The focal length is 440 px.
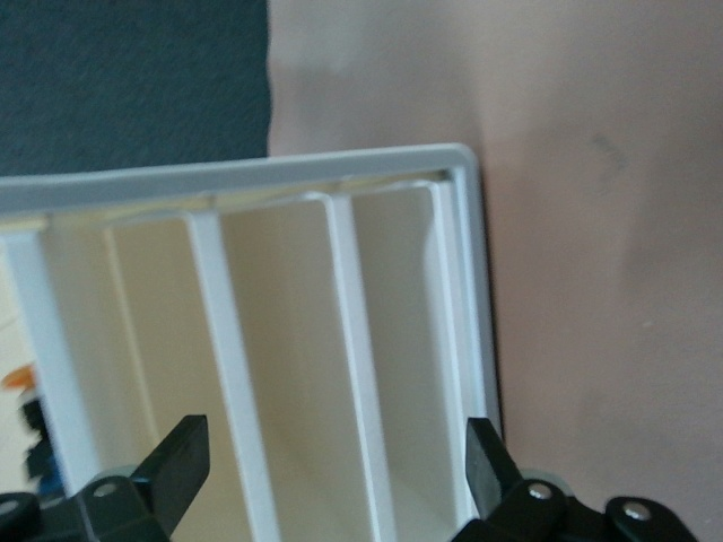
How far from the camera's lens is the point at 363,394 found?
23.7 cm

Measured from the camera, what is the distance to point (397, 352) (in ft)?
1.094

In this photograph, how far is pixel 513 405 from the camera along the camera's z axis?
0.882 feet

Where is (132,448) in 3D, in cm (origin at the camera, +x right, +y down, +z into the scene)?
(-11.7, 8.7, 21.9)

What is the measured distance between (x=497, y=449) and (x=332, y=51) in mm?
381

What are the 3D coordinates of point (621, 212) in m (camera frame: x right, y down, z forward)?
(0.109, -0.027, 0.184)

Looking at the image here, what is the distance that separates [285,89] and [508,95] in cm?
37.5

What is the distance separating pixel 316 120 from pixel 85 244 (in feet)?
0.995

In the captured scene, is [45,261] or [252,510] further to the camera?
[252,510]

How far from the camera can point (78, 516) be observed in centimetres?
9.8

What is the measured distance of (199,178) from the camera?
18.5 cm

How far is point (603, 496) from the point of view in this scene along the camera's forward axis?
21.7cm

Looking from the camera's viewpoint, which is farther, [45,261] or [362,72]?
[362,72]

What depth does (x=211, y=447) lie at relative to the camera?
0.343 metres

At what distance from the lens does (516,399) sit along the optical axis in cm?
26.5

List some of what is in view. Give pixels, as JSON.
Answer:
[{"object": "drawer fronts", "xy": [282, 339]}]

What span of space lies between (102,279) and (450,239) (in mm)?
199

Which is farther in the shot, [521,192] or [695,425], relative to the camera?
[521,192]
